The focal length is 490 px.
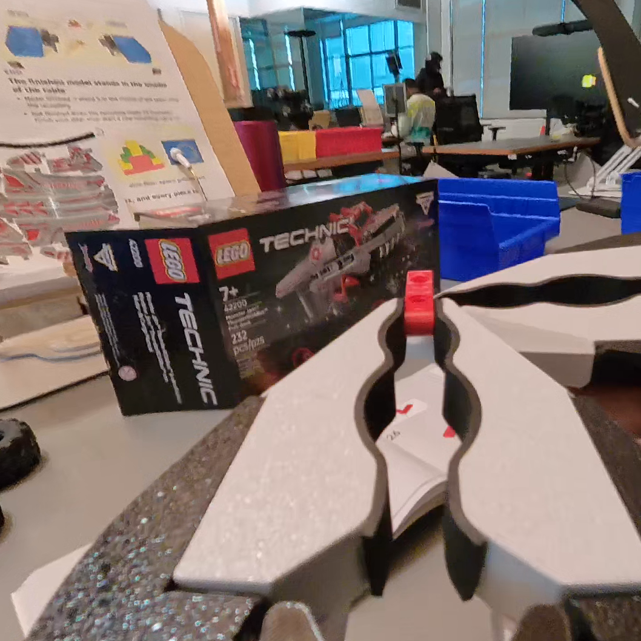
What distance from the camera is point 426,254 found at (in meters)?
0.503

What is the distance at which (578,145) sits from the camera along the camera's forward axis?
3.580 m

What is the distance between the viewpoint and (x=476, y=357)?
103mm

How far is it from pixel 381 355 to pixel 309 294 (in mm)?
305

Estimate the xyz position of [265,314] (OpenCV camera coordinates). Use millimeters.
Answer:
(-35, -3, 389)

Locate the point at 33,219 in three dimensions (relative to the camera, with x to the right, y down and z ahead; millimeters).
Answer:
(-203, -71, 424)

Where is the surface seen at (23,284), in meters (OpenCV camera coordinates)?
(-0.197, -0.022, 0.396)

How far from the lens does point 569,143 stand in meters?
3.543

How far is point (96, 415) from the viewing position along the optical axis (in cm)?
41.8

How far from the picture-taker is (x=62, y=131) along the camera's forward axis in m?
0.457

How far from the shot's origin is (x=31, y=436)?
1.189ft

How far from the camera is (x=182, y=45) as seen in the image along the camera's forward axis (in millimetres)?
536

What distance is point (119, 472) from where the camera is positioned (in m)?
0.340
